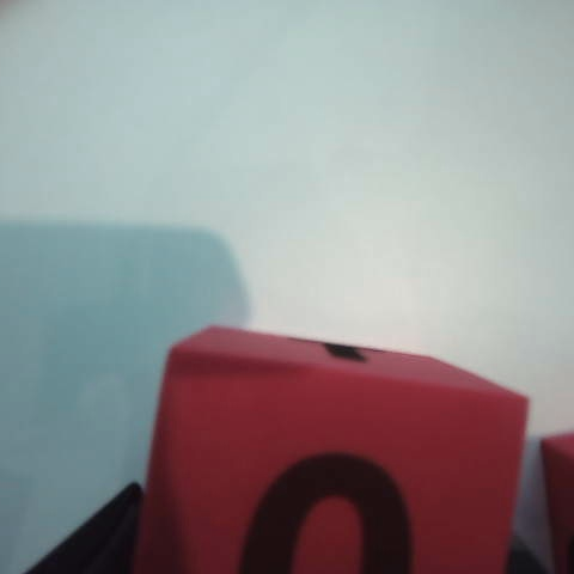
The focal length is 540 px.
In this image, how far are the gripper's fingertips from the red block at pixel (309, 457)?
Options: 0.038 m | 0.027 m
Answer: 0.027 m
